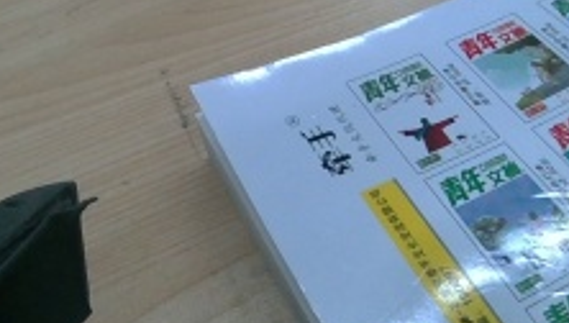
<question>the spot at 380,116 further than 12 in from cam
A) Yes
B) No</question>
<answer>B)</answer>
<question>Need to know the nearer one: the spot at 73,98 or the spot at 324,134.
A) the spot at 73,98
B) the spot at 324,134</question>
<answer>B)</answer>
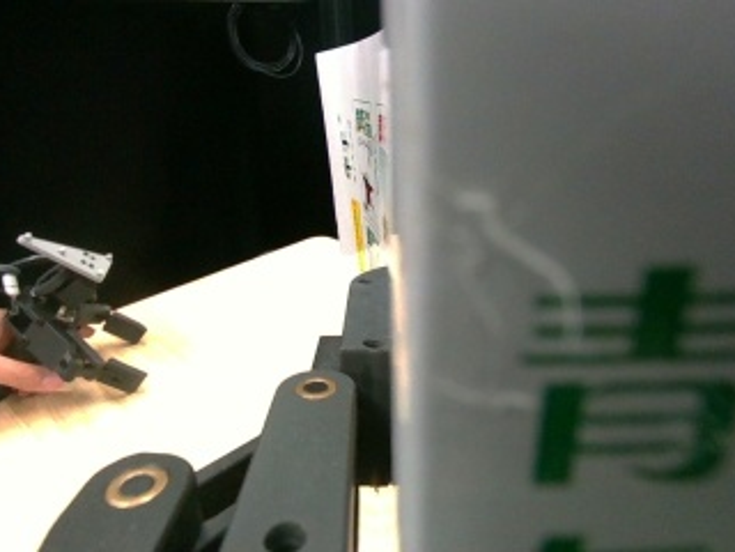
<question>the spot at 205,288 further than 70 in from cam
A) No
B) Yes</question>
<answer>A)</answer>
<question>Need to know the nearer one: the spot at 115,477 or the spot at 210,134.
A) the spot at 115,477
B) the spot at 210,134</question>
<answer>A)</answer>
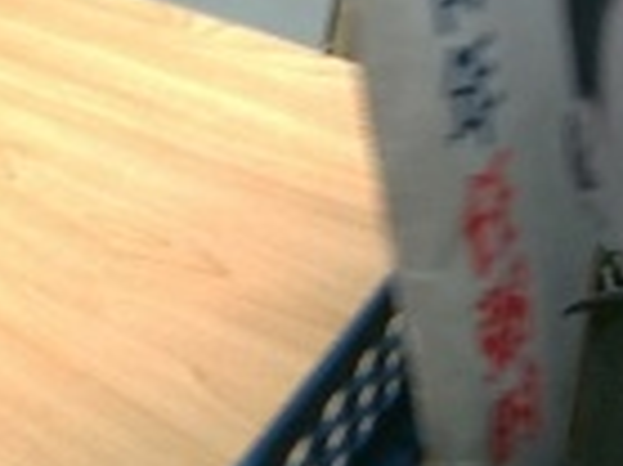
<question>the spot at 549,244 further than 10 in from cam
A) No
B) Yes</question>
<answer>A)</answer>
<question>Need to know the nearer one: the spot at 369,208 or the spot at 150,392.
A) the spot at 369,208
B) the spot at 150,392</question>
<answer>B)</answer>
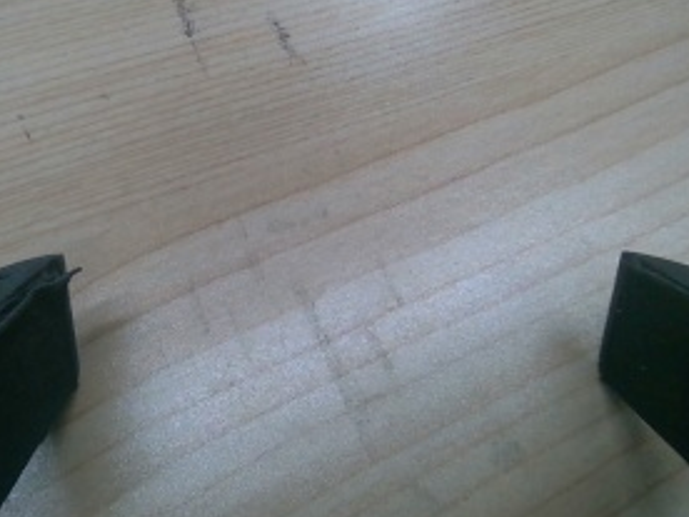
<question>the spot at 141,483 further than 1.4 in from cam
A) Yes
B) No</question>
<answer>A)</answer>
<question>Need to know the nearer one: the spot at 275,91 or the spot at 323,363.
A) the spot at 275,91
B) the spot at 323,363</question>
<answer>B)</answer>
